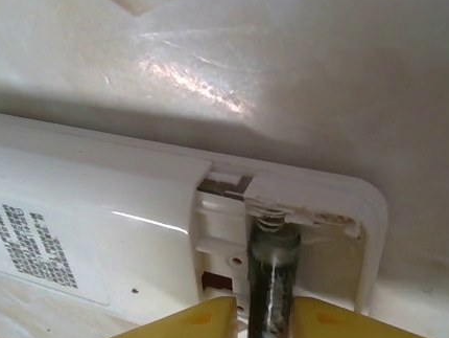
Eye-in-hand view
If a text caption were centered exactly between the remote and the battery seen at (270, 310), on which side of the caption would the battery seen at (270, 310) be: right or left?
Right.

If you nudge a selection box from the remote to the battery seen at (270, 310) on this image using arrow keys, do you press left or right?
Right.

